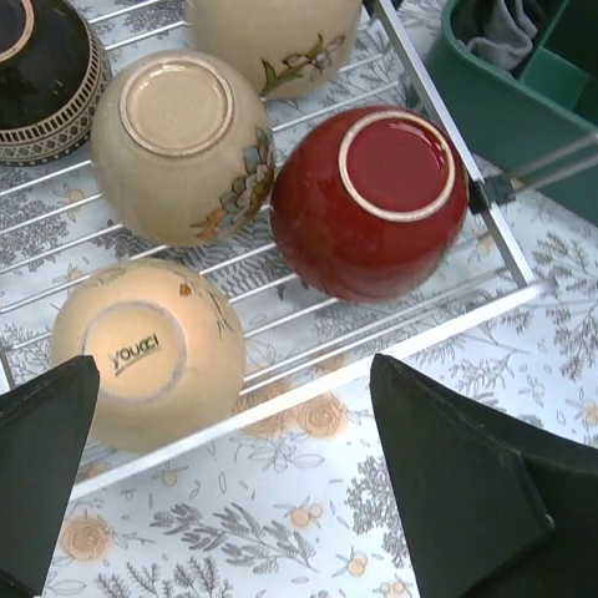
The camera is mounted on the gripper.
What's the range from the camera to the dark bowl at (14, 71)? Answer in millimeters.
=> About 256 millimeters from the camera.
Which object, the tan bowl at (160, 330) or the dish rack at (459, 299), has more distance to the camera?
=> The farther one is the dish rack.
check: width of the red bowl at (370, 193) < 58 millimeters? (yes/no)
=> No
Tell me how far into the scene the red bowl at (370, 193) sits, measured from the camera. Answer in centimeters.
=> Roughly 24.2 centimeters.
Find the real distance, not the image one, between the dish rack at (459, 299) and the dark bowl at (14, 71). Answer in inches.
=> Somewhere around 12.3 inches.
